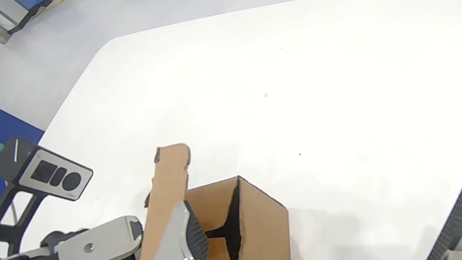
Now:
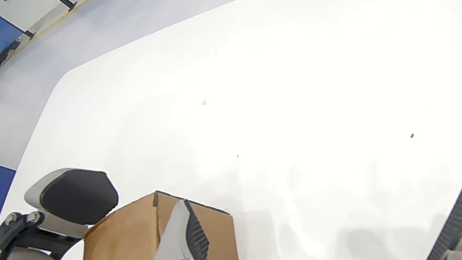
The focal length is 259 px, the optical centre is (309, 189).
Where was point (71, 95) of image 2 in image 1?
[117, 63]
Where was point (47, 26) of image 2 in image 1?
out of view
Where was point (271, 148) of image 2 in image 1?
[332, 150]
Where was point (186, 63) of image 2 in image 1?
[246, 52]
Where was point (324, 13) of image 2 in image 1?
[396, 28]
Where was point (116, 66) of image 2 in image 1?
[168, 42]
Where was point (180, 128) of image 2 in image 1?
[235, 115]
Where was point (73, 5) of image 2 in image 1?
out of view
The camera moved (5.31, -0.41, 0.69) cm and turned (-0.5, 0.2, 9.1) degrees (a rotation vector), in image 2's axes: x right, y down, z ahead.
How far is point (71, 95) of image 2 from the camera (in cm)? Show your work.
In image 1: (117, 63)
Lens distortion: too large to triangulate
Depth by eye ≈ 49.1 cm
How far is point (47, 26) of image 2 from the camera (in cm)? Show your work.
In image 1: out of view, so can't triangulate
Depth by eye ≈ 328.7 cm
